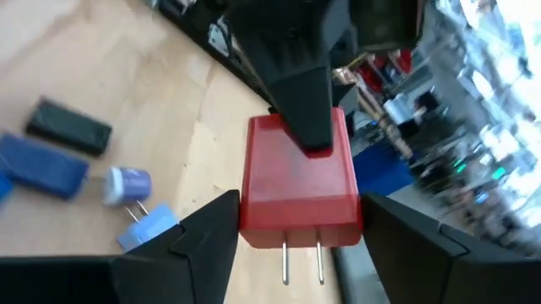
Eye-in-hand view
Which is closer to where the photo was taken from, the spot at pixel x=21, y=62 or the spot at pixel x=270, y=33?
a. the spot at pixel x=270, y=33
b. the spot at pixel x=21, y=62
a
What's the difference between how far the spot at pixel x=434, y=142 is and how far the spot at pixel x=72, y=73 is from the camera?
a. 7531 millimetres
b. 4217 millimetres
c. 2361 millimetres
b
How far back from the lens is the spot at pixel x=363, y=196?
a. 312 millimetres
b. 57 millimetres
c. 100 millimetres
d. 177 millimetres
c
